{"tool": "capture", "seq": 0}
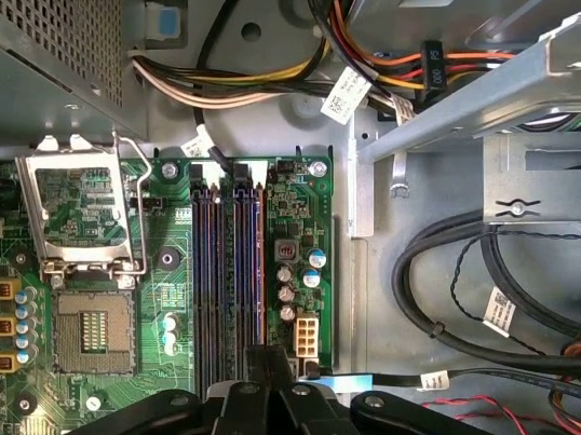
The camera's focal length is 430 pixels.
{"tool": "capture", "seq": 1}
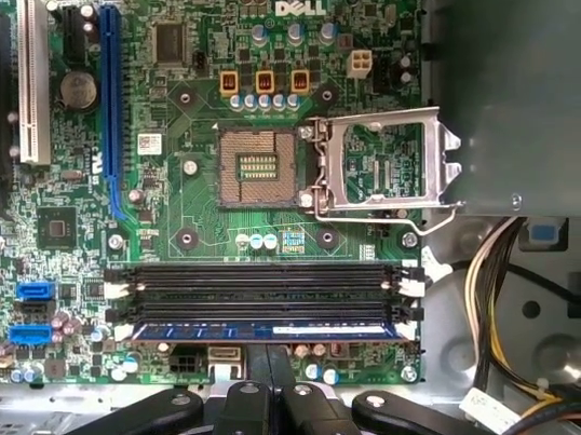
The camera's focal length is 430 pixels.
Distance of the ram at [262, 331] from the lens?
21.2 centimetres

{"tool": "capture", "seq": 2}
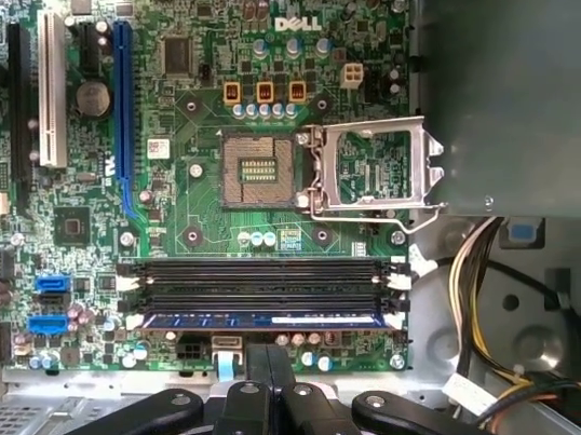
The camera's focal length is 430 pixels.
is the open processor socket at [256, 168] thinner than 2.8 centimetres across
no

